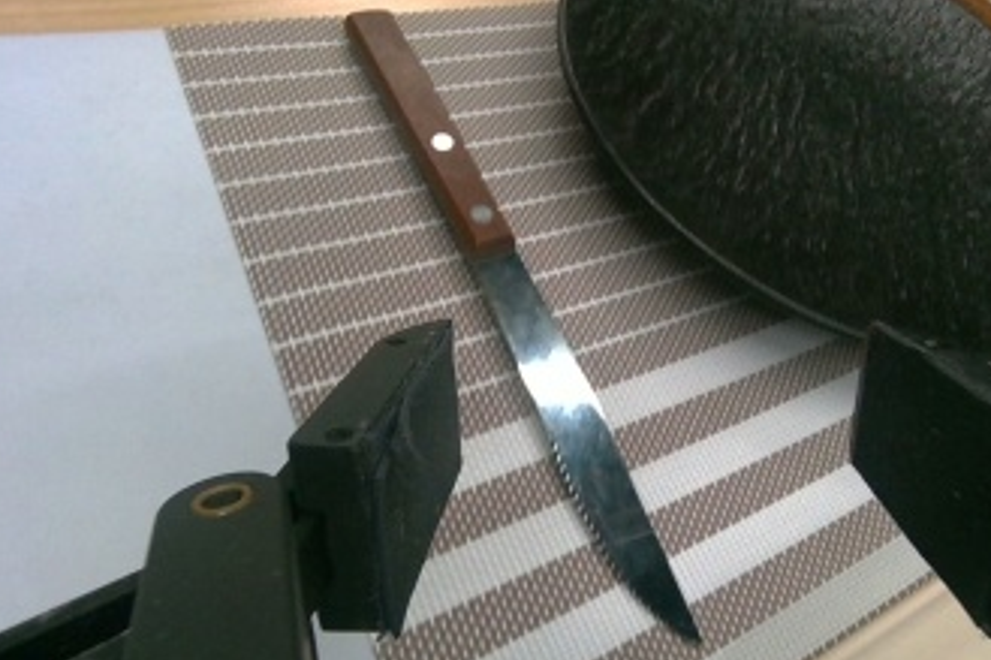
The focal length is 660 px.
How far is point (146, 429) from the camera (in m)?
0.139
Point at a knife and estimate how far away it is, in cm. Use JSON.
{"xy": [588, 456], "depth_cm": 16.1}
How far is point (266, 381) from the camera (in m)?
0.150
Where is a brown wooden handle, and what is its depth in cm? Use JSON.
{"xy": [393, 64], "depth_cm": 19.6}
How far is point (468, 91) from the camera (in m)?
0.213
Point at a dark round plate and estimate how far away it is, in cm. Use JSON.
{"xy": [841, 137], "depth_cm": 24.0}
